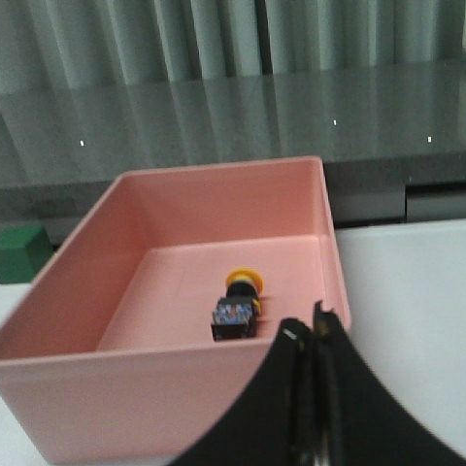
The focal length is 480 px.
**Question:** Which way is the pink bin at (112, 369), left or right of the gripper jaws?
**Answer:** Left, judging by the image.

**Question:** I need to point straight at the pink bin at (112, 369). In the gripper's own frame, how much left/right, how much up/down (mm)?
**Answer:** It's 124 mm left and 123 mm down.

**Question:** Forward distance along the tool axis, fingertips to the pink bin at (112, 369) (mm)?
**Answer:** Looks like 153 mm.

